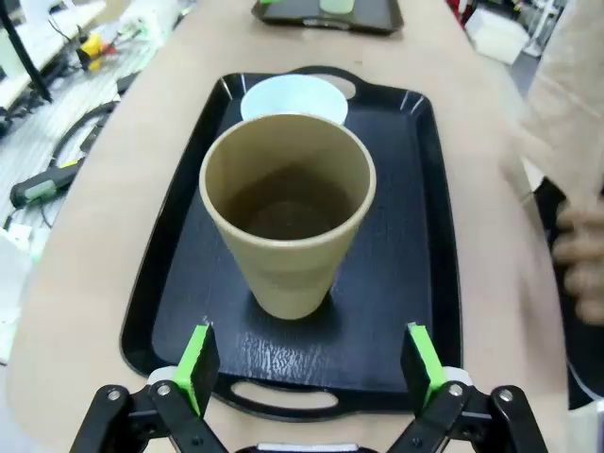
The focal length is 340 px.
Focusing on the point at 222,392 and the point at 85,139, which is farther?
the point at 85,139

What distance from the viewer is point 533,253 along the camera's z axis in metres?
0.33

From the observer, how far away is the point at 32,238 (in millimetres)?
474

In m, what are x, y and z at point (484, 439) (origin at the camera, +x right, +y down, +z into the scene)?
(0.056, 0.065, 0.085)

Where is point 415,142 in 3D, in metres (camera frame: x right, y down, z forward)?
(0.136, -0.114, 0.403)

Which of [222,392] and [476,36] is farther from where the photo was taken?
[476,36]

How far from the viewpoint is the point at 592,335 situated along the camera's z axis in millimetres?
267

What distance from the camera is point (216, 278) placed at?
304mm

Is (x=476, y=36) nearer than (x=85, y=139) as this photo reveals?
No

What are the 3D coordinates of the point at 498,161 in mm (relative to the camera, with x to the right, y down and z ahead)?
(256, -97, 401)

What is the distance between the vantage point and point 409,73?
19.26 inches

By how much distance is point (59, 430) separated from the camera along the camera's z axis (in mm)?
223

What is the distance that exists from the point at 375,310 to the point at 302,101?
230 millimetres

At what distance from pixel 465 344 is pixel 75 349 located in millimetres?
371

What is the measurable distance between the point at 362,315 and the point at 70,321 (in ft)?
0.94

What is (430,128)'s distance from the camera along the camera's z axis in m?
0.39

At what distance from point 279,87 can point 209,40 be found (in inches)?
11.18

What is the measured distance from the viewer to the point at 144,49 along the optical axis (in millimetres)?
771

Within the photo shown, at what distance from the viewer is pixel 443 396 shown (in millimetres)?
89

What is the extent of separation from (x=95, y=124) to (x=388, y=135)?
23.72 inches

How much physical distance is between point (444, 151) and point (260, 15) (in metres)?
0.43

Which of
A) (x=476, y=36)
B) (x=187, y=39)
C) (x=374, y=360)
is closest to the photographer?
(x=374, y=360)

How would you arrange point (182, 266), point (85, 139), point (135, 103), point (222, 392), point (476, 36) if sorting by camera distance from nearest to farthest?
point (222, 392), point (182, 266), point (135, 103), point (85, 139), point (476, 36)
